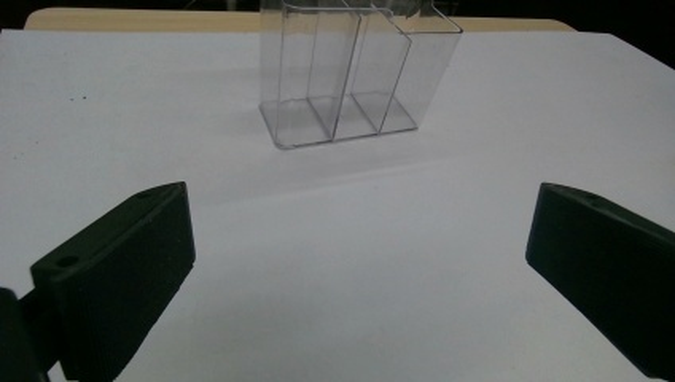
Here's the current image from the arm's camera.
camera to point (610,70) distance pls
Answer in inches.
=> 18.1
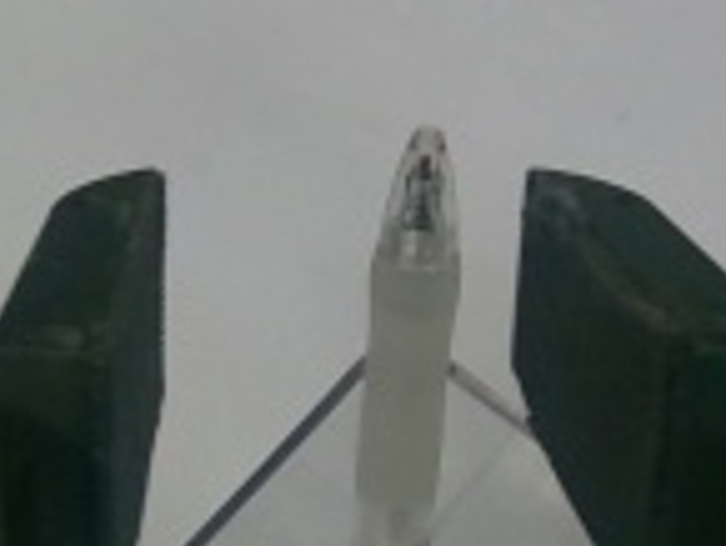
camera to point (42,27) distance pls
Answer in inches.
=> 12.6
